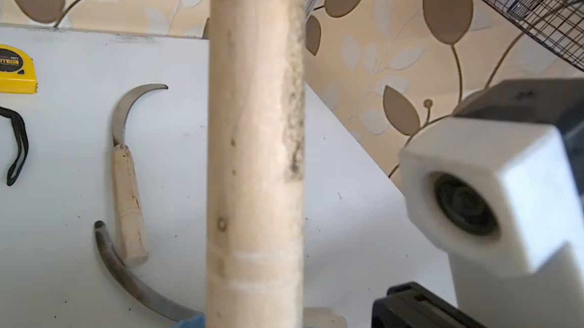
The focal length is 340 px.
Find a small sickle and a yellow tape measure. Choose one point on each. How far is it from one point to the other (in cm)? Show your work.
Small sickle: pixel (256, 90), depth ≈ 7.1 cm
Yellow tape measure: pixel (3, 67), depth ≈ 36.8 cm
Offset in the image plane ≈ 28.3 cm
Depth offset = 36.8 - 7.1 = 29.7 cm
Straight-line distance = sqrt(offset in the image plane^2 + depth offset^2) = sqrt(28.3^2 + 29.7^2) = 41.0 cm
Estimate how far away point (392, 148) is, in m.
0.726
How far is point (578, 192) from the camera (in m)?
0.088
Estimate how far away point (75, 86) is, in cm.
43.4
